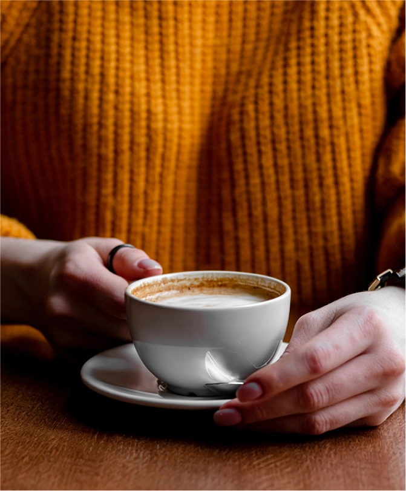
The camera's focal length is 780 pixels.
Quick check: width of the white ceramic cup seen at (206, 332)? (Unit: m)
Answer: 0.088 m.
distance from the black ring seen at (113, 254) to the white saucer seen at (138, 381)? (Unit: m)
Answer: 0.106 m.
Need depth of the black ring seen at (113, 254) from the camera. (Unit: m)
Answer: 0.551 m.
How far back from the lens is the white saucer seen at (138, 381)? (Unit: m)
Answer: 0.482 m.
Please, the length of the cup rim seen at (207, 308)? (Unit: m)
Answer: 0.097 m.
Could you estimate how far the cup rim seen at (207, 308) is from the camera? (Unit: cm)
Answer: 42.9 cm.
